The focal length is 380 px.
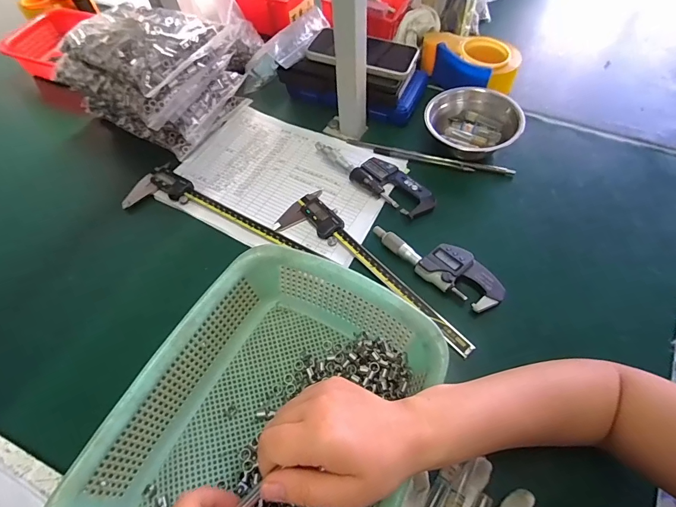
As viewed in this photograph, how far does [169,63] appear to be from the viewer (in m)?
0.48

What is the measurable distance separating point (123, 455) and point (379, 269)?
0.30 m

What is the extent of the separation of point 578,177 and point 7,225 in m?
1.03

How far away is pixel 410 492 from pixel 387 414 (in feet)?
0.38

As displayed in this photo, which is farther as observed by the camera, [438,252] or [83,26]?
[83,26]

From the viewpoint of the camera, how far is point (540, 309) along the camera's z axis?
0.42 metres

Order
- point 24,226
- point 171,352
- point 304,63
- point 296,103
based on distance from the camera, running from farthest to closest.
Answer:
point 24,226 > point 296,103 > point 304,63 > point 171,352

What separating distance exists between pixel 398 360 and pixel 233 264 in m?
0.18

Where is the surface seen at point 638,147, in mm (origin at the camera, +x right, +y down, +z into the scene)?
(424, -149, 535)

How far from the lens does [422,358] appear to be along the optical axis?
34.6cm

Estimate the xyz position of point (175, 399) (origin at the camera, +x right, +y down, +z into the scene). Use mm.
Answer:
(-150, 135, 351)

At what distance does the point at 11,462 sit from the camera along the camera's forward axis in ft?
1.18

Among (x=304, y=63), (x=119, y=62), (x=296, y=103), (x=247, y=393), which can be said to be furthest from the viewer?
(x=296, y=103)

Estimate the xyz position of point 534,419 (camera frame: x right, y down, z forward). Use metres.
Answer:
(0.146, 0.123, 0.282)

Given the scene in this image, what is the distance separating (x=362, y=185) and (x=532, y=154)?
0.789ft

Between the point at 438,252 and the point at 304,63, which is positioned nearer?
the point at 438,252

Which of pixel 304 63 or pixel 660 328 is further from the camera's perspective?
pixel 304 63

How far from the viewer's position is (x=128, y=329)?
438mm

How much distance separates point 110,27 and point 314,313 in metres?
0.48

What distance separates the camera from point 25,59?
657 millimetres

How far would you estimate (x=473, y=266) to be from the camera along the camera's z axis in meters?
0.44

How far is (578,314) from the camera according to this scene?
41.6cm

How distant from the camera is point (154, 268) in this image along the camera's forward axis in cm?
47.5
